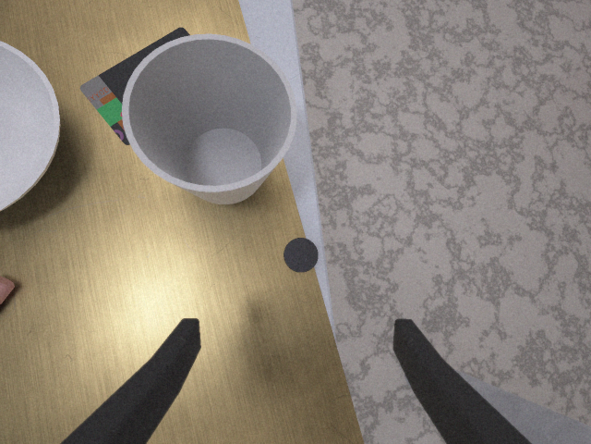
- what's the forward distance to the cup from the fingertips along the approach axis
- ~11 cm
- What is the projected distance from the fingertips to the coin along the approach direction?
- ~10 cm
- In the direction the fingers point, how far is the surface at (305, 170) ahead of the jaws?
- ~13 cm
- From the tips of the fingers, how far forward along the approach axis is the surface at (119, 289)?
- ~7 cm
